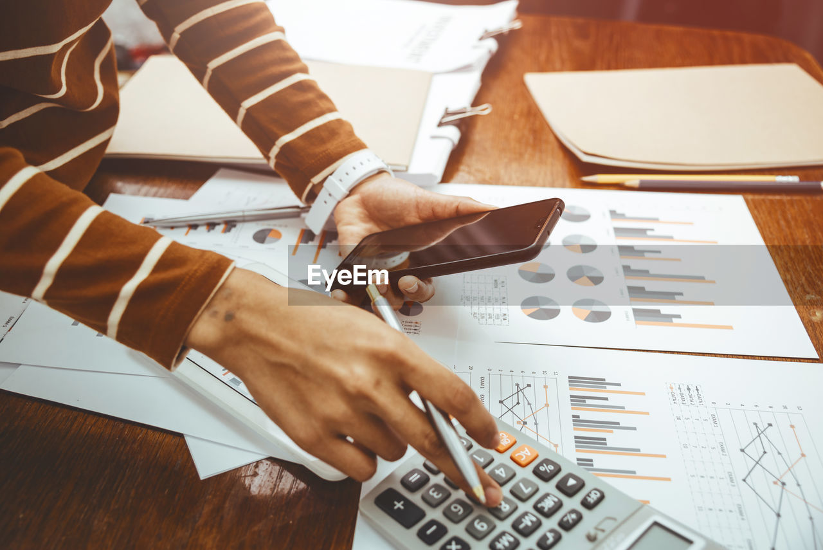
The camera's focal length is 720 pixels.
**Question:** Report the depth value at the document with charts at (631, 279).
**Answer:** 49.2 cm

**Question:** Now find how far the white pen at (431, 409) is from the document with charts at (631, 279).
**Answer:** 20.7 cm

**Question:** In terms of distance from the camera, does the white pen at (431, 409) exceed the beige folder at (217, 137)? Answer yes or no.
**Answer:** No

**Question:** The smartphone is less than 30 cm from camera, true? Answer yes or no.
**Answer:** No

